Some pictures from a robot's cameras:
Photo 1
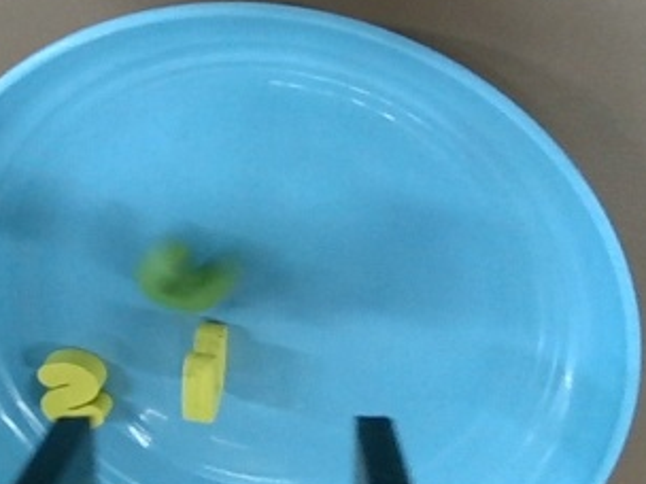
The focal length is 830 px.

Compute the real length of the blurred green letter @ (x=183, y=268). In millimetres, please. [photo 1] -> 27
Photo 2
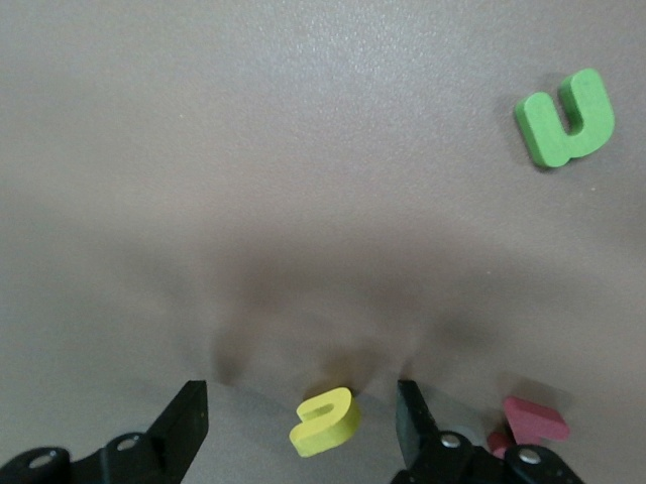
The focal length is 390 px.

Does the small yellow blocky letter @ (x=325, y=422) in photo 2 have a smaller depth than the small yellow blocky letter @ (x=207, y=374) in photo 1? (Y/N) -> Y
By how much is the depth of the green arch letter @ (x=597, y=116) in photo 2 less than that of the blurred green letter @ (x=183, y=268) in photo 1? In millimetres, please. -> 116
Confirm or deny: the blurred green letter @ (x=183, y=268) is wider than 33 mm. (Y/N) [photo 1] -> N
